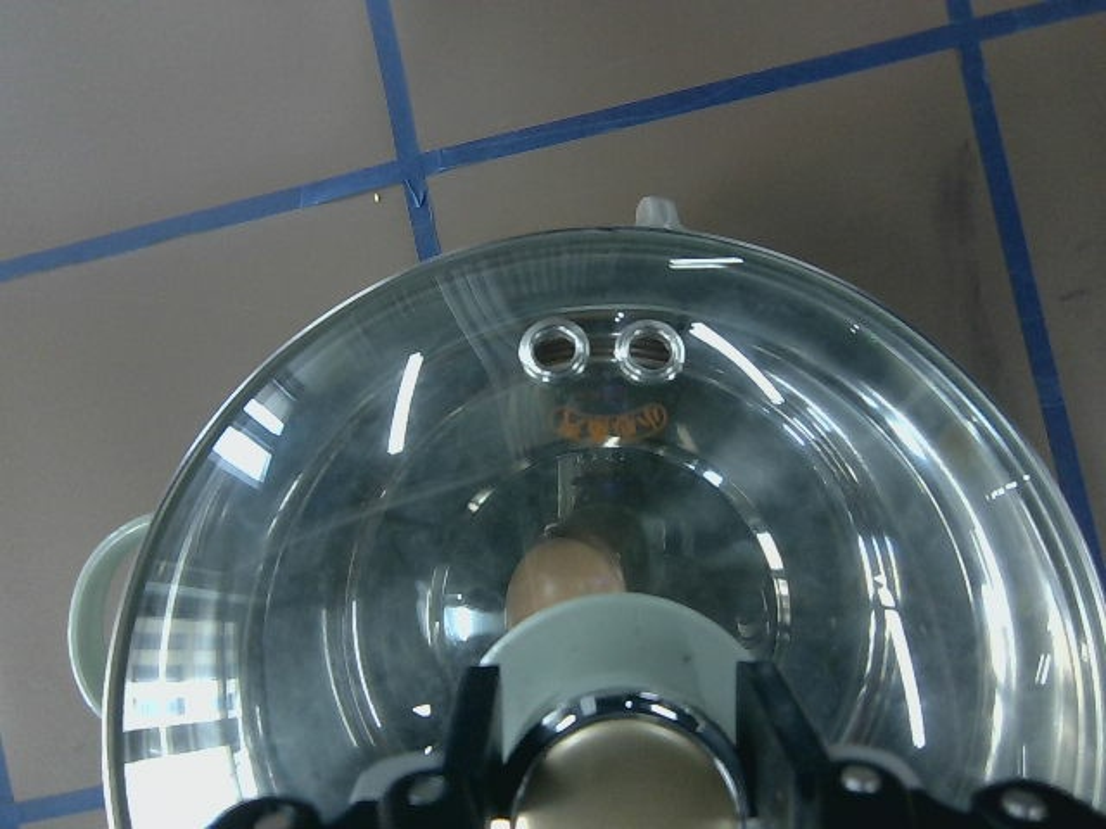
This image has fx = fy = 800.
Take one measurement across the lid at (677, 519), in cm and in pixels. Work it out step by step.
True size ~ 22.2 cm
Edge pixels: (151, 532), (1067, 511)
Size in the image = sqrt((1067 - 151)**2 + (532 - 511)**2) = 916 px
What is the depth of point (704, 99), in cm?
33.8
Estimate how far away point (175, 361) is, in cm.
34.9
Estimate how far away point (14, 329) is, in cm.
35.3
